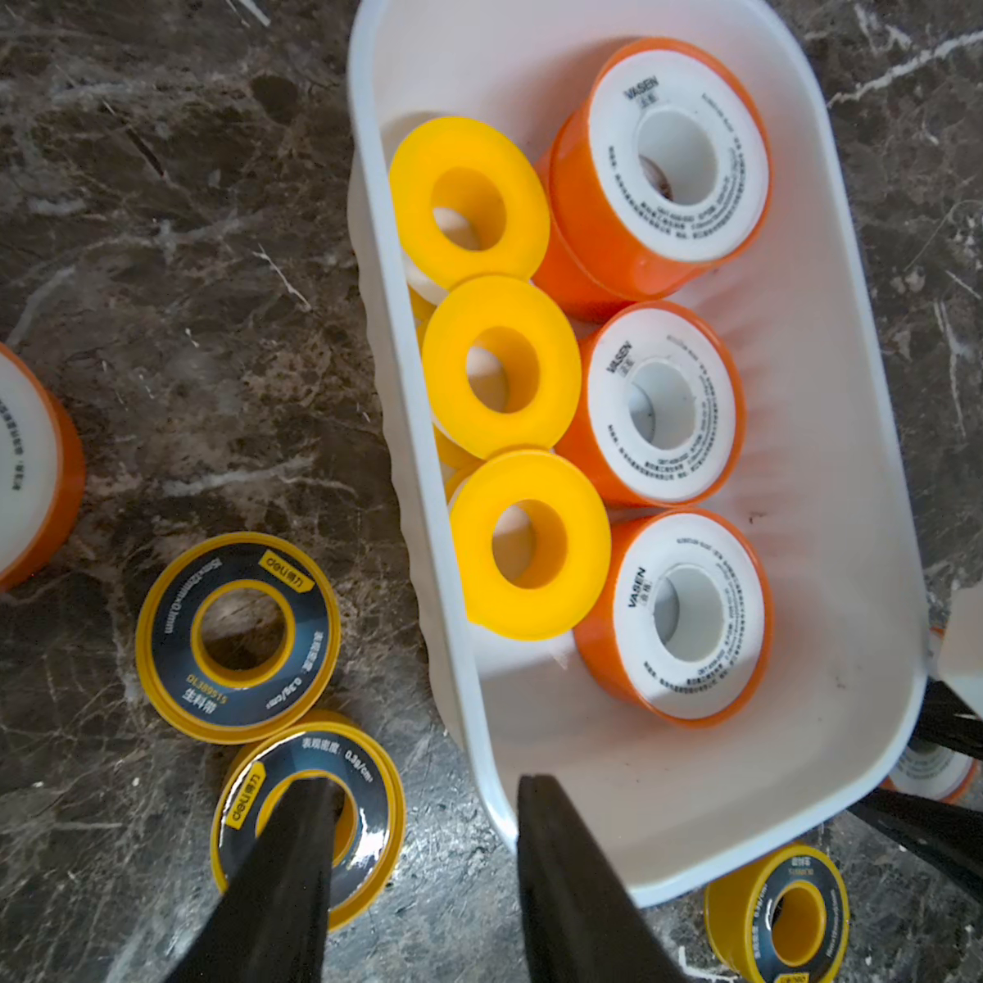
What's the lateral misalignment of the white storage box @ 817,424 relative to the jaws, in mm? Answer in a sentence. It comes to 140 mm to the right.
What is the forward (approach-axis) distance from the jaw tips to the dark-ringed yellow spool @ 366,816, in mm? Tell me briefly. Close to 45 mm.
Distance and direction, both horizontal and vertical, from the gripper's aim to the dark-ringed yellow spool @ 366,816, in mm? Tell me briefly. Roughly 17 mm to the left and 70 mm down.
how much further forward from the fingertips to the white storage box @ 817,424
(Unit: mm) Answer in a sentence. That'd be 122 mm.
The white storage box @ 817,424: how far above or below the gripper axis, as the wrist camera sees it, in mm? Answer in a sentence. Nudge it 20 mm up.
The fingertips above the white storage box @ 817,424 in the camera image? No.
